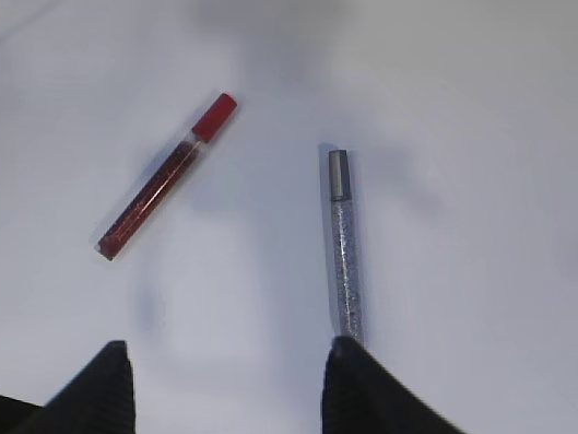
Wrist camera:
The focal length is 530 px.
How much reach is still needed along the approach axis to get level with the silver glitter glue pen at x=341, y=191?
~0.223 m
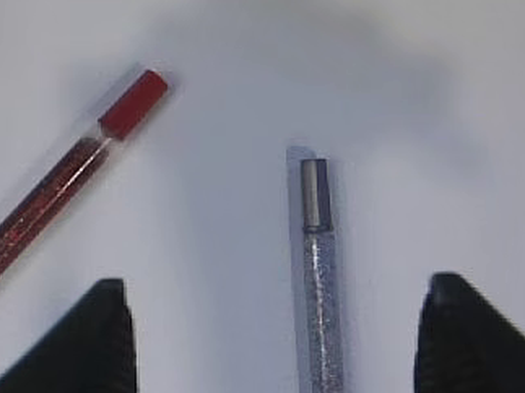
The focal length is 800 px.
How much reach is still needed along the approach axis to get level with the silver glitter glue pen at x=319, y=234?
~0.197 m
